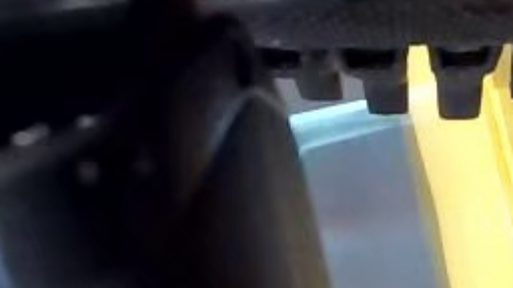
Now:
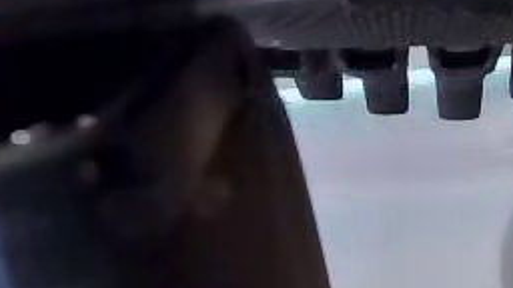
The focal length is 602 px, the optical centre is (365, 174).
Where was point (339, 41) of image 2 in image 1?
on the gripper
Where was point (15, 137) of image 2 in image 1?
on the gripper
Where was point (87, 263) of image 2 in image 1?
on the gripper
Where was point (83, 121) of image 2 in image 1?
on the gripper
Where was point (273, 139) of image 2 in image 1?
on the gripper
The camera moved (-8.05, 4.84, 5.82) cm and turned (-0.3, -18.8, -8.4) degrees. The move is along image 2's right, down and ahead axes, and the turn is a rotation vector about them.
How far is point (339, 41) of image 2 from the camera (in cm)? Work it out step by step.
In image 1: it moves with the camera, so can't triangulate
Estimated depth ≈ 7.7 cm
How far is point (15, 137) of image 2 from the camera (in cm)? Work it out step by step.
In image 1: it moves with the camera, so can't triangulate
Estimated depth ≈ 4.3 cm
